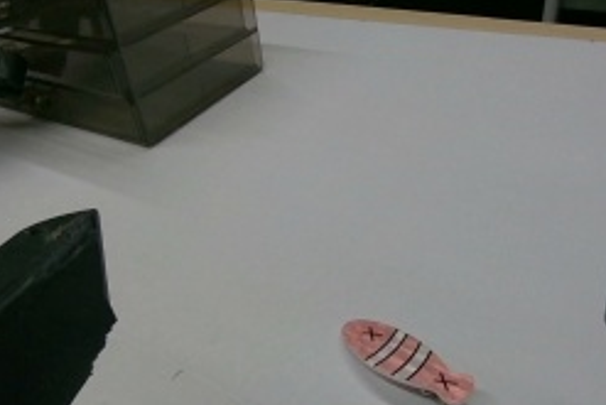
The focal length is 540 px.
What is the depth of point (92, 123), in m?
0.370
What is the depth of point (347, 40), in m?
0.469
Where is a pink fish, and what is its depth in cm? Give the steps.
Location: (408, 359)
Edges: (341, 332), (471, 388)
Size in pixels = √((471 − 341)² + (388 − 332)²) = 142 px
True size ≈ 5.3 cm
Depth = focal length × true size ÷ size in pixels = 540 × 5.3 ÷ 142 = 20.2 cm
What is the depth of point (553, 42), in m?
0.415
